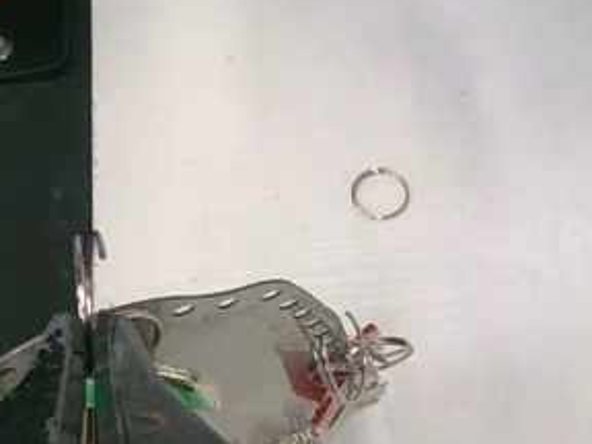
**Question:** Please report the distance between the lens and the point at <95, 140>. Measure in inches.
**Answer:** It's 16.1 inches away.

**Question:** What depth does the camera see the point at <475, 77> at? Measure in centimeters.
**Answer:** 41.3 centimeters.

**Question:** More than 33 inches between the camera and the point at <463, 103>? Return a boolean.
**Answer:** false

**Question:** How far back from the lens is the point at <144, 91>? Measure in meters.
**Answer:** 0.419 meters, roughly.

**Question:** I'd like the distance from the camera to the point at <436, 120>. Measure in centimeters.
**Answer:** The camera is 40.5 centimeters from the point at <436, 120>.

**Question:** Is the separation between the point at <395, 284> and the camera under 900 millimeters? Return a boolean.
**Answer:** true

